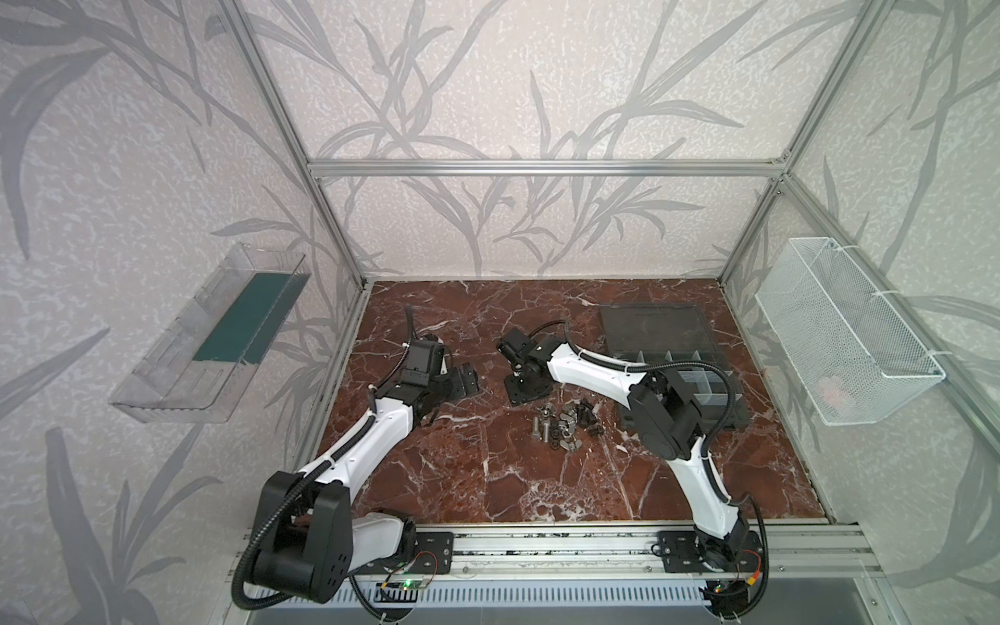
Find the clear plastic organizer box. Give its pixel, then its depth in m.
(647, 334), 1.104 m
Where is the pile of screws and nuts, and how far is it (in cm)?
(563, 427), 91.2 cm
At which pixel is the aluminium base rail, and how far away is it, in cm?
(492, 546), 77.5 cm
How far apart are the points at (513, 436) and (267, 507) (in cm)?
55.8
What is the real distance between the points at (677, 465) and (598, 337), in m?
0.531
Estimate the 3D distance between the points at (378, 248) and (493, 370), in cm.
53.5
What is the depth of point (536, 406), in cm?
95.8
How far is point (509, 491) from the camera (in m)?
0.833
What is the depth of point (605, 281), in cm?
124.0
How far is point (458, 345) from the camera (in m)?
1.082
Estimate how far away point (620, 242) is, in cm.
118.2
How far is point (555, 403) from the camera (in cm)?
95.8
